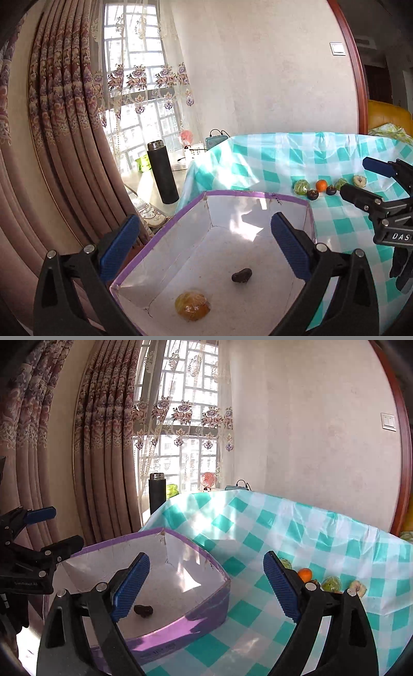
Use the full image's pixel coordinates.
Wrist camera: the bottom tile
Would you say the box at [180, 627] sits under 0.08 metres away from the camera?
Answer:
Nope.
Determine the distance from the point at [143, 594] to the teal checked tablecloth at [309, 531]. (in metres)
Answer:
0.513 metres.
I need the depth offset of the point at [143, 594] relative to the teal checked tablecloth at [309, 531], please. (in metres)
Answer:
-0.118 metres.
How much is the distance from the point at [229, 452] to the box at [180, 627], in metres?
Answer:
1.180 metres.
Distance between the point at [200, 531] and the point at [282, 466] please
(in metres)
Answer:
0.784 metres.
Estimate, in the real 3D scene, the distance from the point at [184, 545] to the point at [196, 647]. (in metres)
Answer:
0.225 metres.
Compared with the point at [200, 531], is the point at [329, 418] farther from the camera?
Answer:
Yep.
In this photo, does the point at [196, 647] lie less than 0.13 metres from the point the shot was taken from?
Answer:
Nope.
